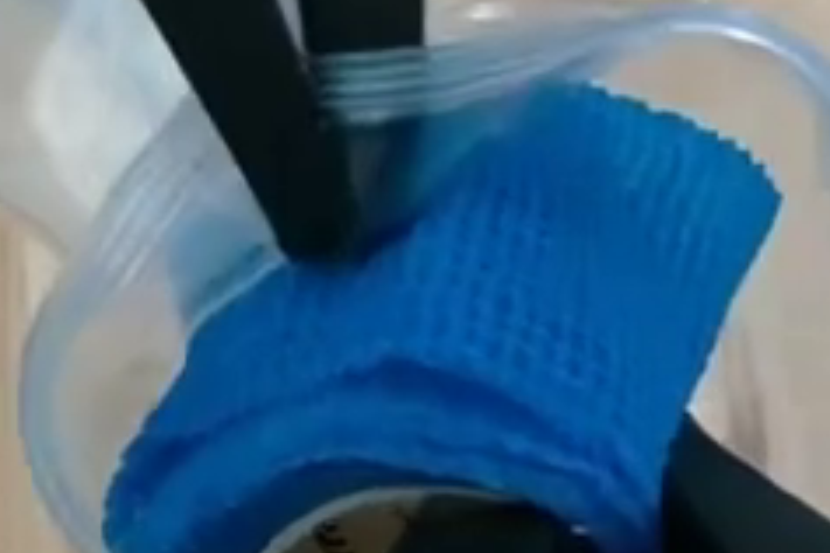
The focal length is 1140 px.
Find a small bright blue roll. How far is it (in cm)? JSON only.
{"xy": [481, 358], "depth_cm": 8.7}
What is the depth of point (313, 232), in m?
0.088
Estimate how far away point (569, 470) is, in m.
0.085
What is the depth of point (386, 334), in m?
0.088
